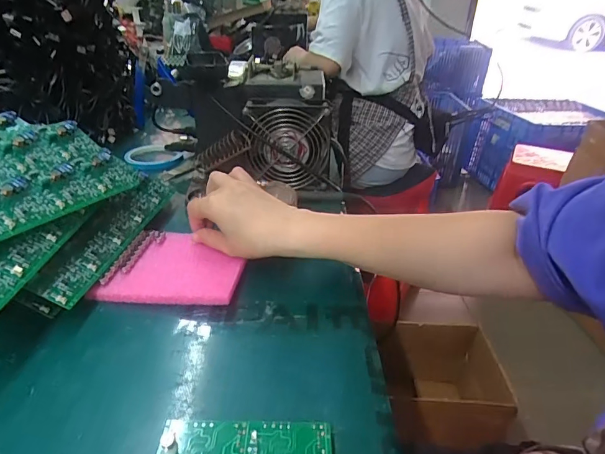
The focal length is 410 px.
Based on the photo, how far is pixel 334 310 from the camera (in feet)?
1.27

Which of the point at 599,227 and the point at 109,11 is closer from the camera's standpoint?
the point at 599,227

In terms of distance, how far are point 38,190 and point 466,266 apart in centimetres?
39.8

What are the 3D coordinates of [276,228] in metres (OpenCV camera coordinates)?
(-0.025, 0.001, 0.395)

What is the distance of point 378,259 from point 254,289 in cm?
12.5

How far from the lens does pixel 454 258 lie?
38.3 cm

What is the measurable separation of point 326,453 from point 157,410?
0.12 m

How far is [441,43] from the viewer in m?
2.28

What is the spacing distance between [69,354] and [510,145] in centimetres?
214.1

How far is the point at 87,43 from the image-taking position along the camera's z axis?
636mm

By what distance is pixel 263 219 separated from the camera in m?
0.40

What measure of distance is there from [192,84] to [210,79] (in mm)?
28

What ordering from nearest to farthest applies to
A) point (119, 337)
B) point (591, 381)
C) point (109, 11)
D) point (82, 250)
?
point (119, 337) → point (82, 250) → point (109, 11) → point (591, 381)

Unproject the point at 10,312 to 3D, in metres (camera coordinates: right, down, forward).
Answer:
(-0.258, 0.076, 0.366)

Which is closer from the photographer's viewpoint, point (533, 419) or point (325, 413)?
point (325, 413)

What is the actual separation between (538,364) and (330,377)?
1165 mm

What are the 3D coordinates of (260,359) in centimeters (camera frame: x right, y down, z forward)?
(-3.4, 10.8, 33.6)

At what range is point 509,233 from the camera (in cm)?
37.6

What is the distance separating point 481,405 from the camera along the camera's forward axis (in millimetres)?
842

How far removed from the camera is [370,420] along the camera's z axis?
291 millimetres

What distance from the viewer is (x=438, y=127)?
4.086 ft

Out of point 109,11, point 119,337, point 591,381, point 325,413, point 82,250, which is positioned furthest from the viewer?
point 591,381

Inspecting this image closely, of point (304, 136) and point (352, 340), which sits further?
point (304, 136)
